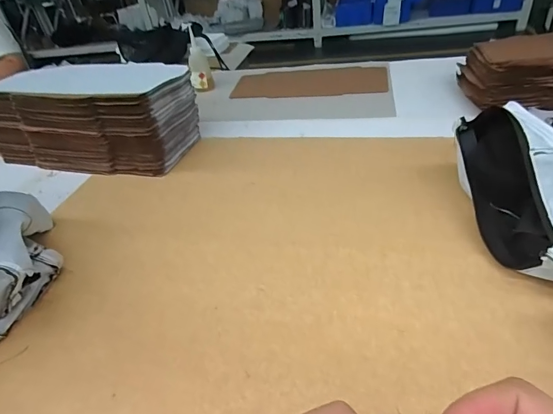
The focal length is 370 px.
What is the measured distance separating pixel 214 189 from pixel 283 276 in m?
0.257

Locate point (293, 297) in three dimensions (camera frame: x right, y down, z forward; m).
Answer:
(0.022, 0.115, 0.473)

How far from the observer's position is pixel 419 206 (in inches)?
23.03

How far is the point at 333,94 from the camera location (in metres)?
1.034

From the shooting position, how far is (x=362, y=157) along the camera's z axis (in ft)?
2.359

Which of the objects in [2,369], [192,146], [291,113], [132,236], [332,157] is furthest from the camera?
[291,113]

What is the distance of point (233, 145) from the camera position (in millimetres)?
813

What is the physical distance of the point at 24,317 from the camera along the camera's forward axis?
482 mm

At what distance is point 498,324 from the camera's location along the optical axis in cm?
40.8

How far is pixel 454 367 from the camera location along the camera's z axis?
0.378 m

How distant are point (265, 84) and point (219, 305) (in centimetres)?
75.5

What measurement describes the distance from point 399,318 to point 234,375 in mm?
196

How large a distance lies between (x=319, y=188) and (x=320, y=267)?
0.193m

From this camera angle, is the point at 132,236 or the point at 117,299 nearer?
the point at 117,299

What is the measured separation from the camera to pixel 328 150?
758mm

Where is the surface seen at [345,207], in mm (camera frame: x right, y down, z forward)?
(112, 1, 609)

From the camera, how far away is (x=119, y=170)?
2.497ft

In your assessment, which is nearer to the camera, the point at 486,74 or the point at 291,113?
the point at 486,74

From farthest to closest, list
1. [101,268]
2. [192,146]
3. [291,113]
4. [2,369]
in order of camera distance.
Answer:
[291,113], [192,146], [101,268], [2,369]

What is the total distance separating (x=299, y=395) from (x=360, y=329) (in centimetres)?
10.3

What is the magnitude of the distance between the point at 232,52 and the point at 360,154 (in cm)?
99.1

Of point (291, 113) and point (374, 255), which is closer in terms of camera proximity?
point (374, 255)

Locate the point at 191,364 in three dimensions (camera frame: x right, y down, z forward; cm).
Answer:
(-9.4, 17.4, 41.1)
